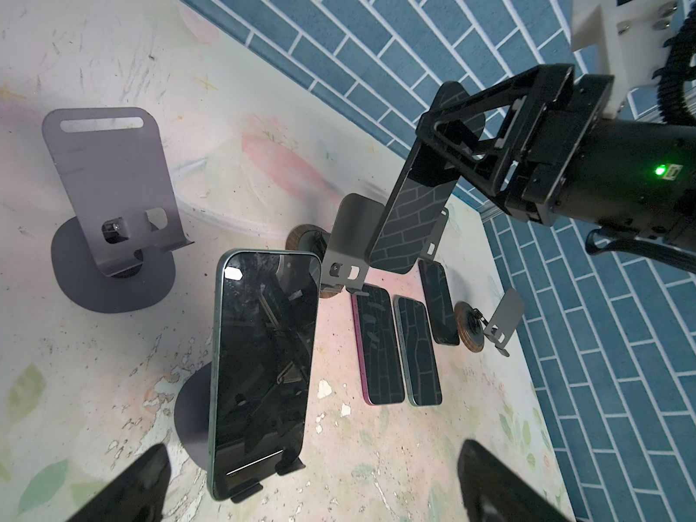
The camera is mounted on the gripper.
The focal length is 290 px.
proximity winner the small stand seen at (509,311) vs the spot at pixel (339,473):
spot at pixel (339,473)
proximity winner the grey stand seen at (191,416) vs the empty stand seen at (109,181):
empty stand
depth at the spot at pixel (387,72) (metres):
0.56
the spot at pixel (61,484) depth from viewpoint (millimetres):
150
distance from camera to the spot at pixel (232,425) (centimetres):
16
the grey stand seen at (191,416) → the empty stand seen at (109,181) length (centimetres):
17
